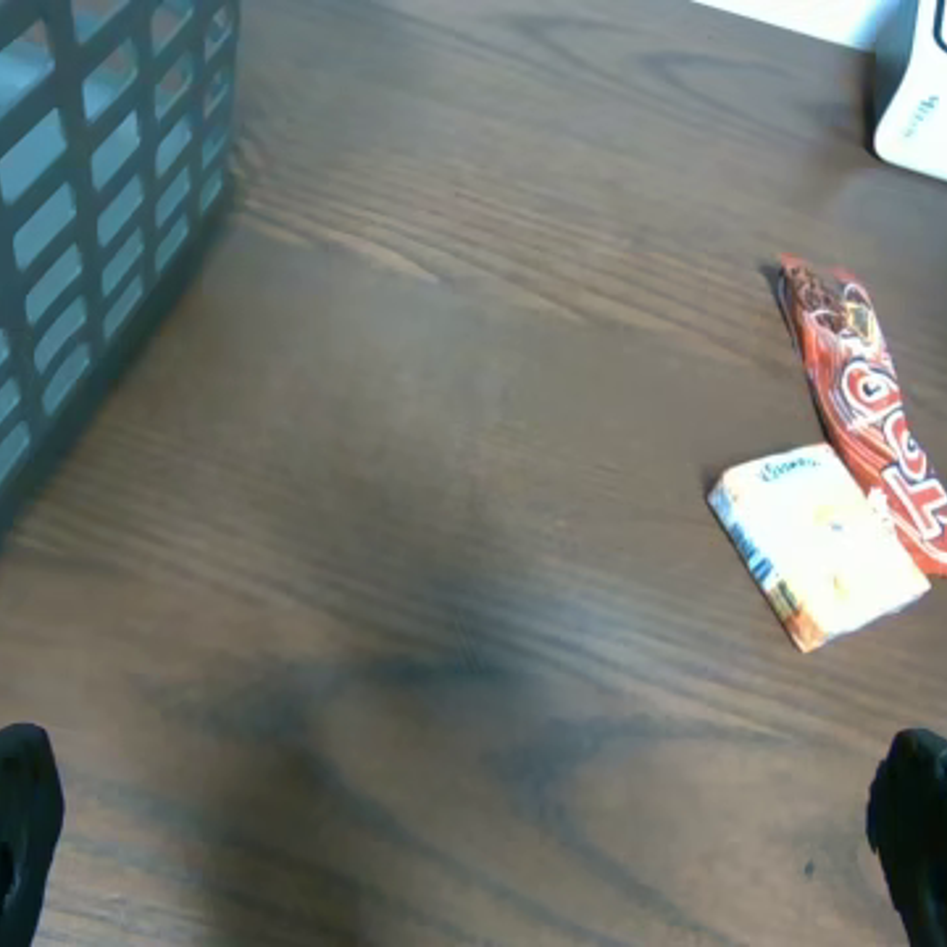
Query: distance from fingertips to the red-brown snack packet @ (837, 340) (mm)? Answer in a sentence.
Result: The straight-line distance between the gripper tips and the red-brown snack packet @ (837, 340) is 368 mm.
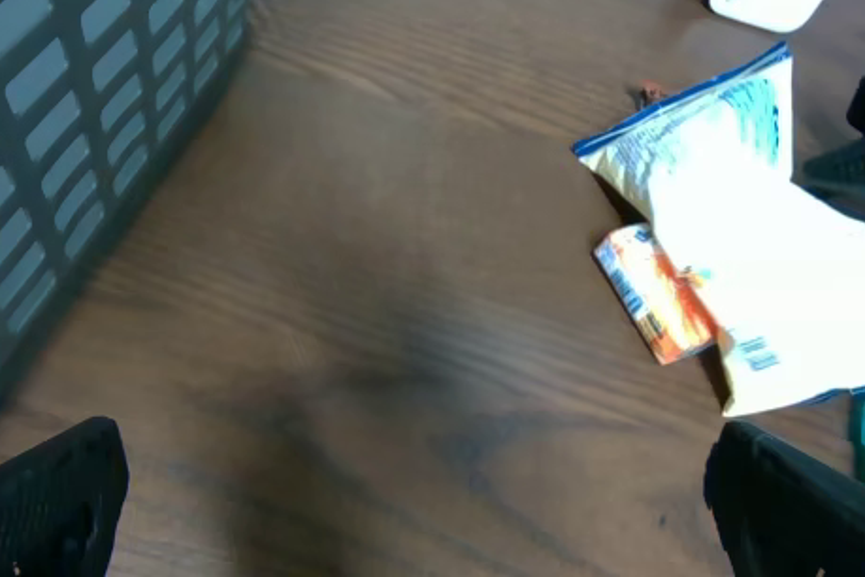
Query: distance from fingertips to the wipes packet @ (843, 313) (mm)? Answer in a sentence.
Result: The straight-line distance between the gripper tips and the wipes packet @ (843, 313) is 293 mm.
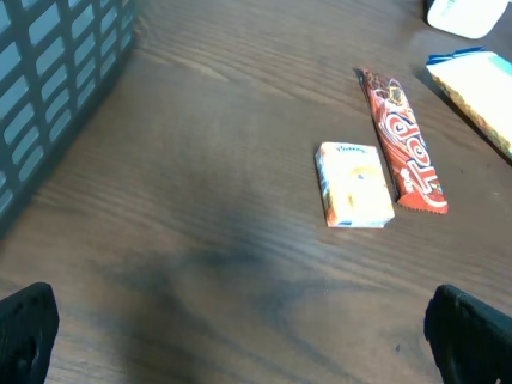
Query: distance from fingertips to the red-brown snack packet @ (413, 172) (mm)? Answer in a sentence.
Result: The straight-line distance between the gripper tips and the red-brown snack packet @ (413, 172) is 310 mm.
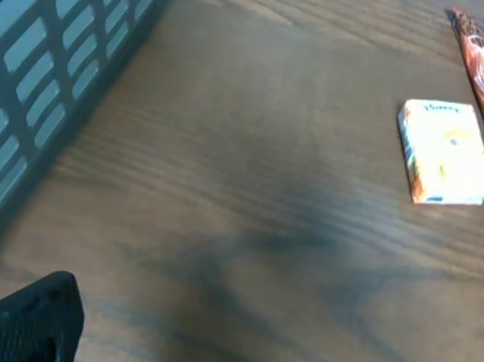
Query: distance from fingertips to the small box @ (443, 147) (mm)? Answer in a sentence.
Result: The straight-line distance between the gripper tips and the small box @ (443, 147) is 251 mm.
